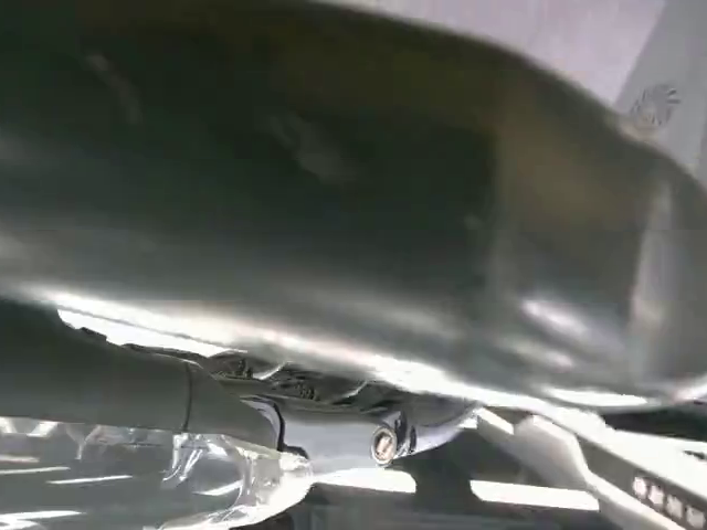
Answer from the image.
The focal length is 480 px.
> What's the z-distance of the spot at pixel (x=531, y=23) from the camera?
~4.8 ft
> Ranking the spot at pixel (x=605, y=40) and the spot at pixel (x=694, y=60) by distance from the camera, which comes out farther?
The spot at pixel (x=605, y=40)
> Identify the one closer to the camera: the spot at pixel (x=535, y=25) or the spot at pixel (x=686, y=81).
The spot at pixel (x=686, y=81)
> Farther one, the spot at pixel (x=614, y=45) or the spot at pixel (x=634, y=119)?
The spot at pixel (x=614, y=45)
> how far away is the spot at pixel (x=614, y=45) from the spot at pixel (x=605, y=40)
~0.1 ft
